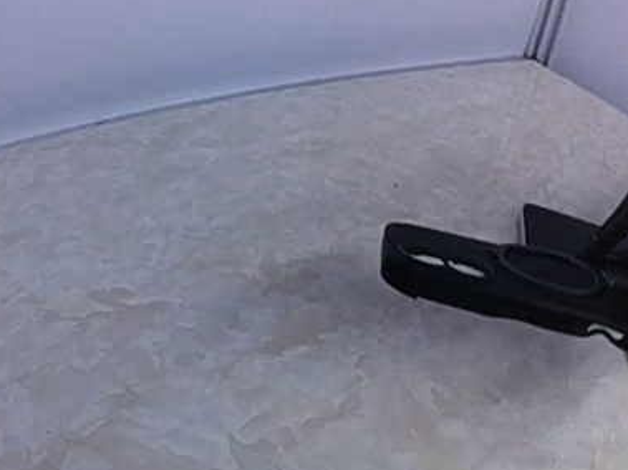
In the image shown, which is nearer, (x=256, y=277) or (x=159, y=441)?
(x=159, y=441)

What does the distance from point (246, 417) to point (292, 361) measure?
0.04m

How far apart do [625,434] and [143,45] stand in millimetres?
484

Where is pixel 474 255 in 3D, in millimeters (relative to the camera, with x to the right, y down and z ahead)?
(67, 8, 238)

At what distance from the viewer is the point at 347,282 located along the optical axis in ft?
1.18

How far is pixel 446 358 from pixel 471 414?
1.55 inches

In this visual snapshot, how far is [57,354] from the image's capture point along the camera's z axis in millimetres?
284

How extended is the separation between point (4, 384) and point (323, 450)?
16.5 cm

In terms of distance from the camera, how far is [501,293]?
0.22 metres

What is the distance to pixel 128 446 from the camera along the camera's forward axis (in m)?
0.25

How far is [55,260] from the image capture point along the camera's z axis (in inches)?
13.30

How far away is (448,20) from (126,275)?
0.55m

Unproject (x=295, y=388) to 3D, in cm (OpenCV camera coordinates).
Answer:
(-0.9, 7.8, 29.0)

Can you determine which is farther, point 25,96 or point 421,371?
point 25,96

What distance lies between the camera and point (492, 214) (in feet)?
1.45

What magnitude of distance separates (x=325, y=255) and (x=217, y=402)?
13.2 cm

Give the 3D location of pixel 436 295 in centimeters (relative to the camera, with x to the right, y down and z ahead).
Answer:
(4.8, 2.4, 22.6)

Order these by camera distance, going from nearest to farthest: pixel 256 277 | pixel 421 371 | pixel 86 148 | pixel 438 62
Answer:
1. pixel 421 371
2. pixel 256 277
3. pixel 86 148
4. pixel 438 62

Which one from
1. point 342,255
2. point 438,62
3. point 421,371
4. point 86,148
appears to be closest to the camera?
point 421,371

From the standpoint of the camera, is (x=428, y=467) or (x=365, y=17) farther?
(x=365, y=17)

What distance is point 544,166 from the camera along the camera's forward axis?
52.1 centimetres

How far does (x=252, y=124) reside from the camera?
502 mm

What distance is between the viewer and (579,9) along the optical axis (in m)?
0.76
